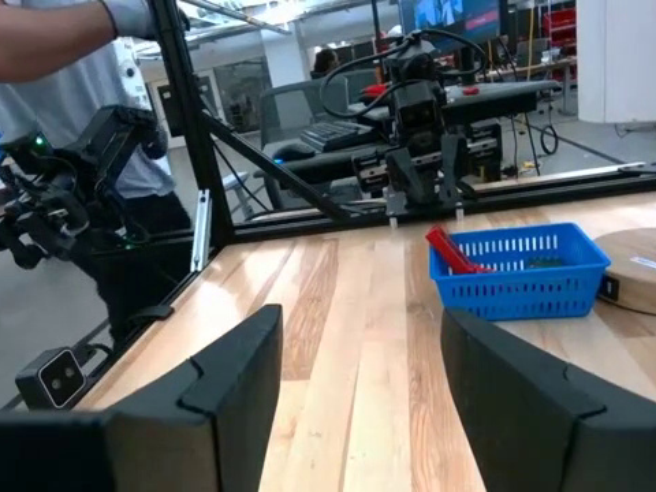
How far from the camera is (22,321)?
279.3cm

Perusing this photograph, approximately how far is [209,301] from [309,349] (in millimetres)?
211

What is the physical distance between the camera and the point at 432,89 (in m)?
0.549

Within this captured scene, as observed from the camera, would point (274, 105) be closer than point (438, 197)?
No

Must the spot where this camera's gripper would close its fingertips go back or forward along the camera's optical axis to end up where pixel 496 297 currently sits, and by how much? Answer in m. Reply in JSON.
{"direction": "forward", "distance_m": 0.307}

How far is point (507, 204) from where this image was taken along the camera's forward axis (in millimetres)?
732

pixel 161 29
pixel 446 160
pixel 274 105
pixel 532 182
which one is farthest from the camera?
pixel 274 105

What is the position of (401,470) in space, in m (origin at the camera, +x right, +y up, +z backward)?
(0.048, -0.147, -0.288)

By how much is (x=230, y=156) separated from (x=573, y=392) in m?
0.759

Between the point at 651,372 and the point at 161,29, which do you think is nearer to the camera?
the point at 651,372

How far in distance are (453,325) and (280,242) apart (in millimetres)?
687

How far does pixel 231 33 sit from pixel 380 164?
13.312 feet

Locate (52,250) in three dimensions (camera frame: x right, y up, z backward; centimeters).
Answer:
(-41.5, -0.7, -65.9)

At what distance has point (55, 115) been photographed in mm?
793

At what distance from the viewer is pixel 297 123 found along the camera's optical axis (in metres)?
2.002

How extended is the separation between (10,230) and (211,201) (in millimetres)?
300

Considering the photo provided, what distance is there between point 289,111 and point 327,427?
1915 millimetres

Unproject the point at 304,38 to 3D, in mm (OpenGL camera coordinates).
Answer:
(-225, 1938, -4144)

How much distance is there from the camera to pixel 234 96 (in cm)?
425.6

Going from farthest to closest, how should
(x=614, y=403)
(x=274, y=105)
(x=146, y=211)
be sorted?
1. (x=274, y=105)
2. (x=146, y=211)
3. (x=614, y=403)

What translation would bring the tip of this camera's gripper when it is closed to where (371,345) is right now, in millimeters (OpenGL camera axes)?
(33, -77, -322)

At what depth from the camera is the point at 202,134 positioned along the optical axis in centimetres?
74.6

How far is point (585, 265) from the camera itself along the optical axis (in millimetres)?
386

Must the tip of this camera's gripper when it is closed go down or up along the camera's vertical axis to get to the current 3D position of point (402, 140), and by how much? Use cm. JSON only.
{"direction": "up", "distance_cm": 15.3}

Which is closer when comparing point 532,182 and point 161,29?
point 161,29

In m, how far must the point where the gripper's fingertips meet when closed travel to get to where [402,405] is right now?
0.264

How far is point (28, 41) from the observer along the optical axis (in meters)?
0.643
